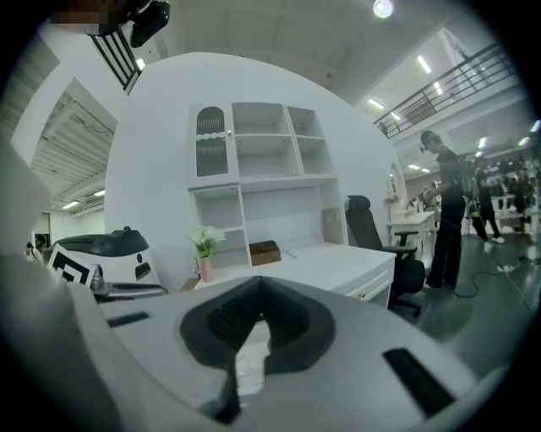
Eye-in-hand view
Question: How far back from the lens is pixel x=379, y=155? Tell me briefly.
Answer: 1326 millimetres or so.

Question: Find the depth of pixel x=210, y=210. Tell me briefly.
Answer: The camera is 859 millimetres from pixel x=210, y=210.

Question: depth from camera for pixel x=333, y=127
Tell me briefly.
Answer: Its depth is about 1157 millimetres.

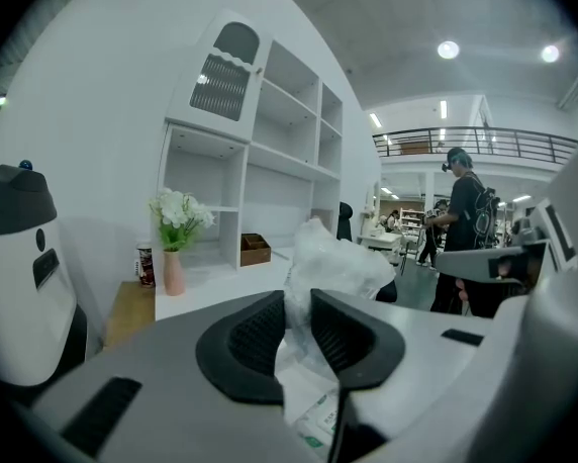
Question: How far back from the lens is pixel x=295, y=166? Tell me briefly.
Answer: 746 millimetres or so.

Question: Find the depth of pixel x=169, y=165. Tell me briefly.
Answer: The camera is 506 millimetres from pixel x=169, y=165.

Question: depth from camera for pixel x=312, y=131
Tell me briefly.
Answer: Its depth is about 737 millimetres.

